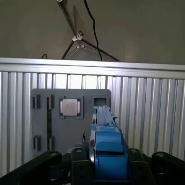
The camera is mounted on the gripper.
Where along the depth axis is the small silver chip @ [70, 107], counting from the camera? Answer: Its depth is about 0.376 meters.
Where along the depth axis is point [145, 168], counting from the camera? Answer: Its depth is about 0.082 meters.
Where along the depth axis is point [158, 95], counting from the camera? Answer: Its depth is about 0.396 meters.
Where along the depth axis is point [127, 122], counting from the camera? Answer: Its depth is about 0.397 meters.
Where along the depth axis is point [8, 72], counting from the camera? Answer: Its depth is about 0.398 meters.
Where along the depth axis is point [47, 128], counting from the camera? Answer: Its depth is about 0.366 meters.
